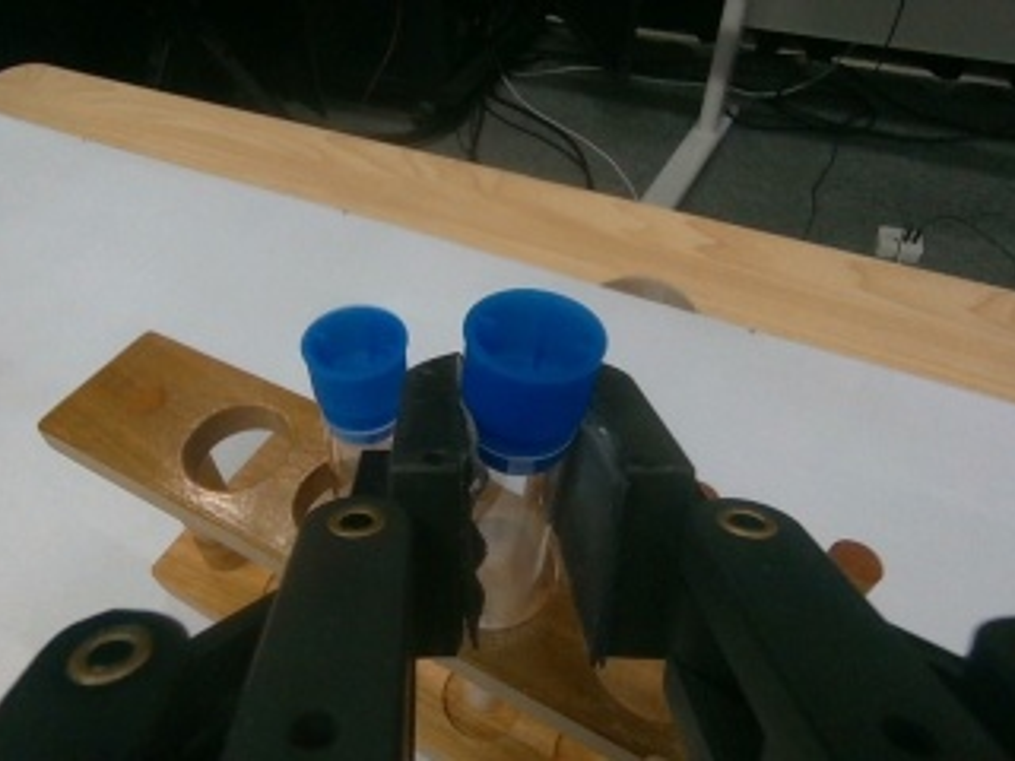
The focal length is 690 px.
Before I do anything, I need to know how wide the blue cap at x=353, y=344 is. (Unit: centimeters) A rough figure will do. Tell me briefly.
Just about 1 cm.
What distance is the blue cap at x=353, y=344 from the camera at (centimeters)? A rough figure will do. Tell me briefly.
Around 9 cm.
Please tell me how long the blue cap at x=353, y=344 is. (Unit: centimeters) A rough figure will do. Tell me briefly.
Roughly 2 cm.
